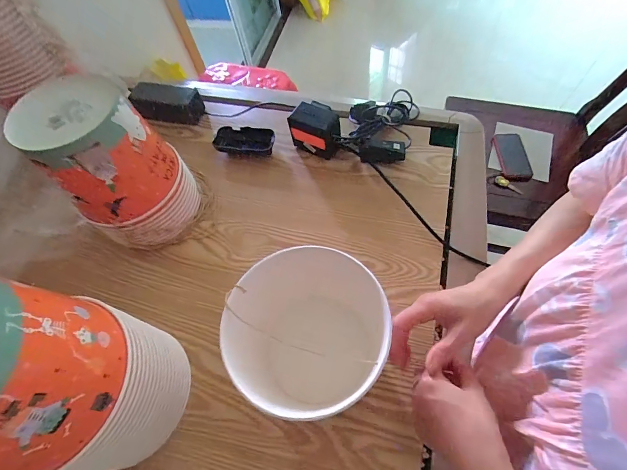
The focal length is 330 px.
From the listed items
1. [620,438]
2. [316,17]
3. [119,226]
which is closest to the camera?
[620,438]

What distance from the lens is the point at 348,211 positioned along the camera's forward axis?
0.54m

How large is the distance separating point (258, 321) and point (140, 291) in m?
0.21

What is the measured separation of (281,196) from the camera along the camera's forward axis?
569 mm

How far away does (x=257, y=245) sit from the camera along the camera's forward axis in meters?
0.52

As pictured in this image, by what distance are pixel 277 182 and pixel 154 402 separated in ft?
1.21

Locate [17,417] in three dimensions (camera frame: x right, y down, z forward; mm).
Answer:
(-198, 123, 228)

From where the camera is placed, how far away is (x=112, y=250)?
1.762ft

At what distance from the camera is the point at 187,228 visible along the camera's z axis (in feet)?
1.81

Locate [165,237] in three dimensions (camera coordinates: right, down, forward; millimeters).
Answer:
(-228, 4, 521)

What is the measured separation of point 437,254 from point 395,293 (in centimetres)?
8.7

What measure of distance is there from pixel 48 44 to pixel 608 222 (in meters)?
0.79

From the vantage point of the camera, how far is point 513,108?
3.333ft

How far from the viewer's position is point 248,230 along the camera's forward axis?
0.54 metres

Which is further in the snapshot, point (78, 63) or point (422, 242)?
point (78, 63)

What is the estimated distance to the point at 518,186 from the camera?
0.91 meters

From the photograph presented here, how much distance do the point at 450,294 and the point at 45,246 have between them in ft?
1.89

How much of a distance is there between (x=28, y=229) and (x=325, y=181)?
46.5 cm

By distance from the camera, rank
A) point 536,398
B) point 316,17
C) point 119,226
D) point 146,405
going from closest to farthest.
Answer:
point 536,398
point 146,405
point 119,226
point 316,17

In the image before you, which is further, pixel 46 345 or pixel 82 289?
pixel 82 289

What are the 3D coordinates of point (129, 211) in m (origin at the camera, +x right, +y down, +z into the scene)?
(-0.255, -0.032, 0.470)

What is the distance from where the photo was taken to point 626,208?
10.22 inches

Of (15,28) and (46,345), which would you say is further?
(15,28)
